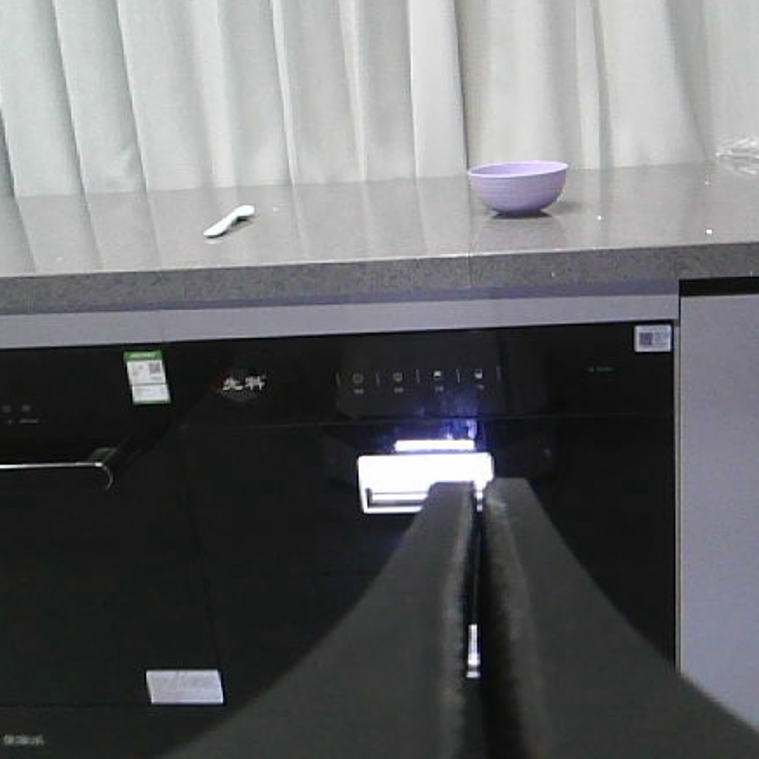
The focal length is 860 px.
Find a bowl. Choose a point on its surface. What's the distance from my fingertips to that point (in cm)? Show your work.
Where the fingertips would meet: at (481, 542), depth ≈ 12.0 cm
Bowl: at (526, 185), depth ≈ 106.8 cm
Forward = object depth - fingertip depth = 106.8 - 12.0 = 94.8 cm
Right of the fingertips ≈ 5.7 cm
Down from the fingertips ≈ -20.6 cm
Distance = √(forward² + right² + down²) = √(94.8² + 5.7² + (-20.6)²) = 97.2 cm
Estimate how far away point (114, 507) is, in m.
0.986
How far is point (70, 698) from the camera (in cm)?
106.9
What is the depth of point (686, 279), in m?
0.927
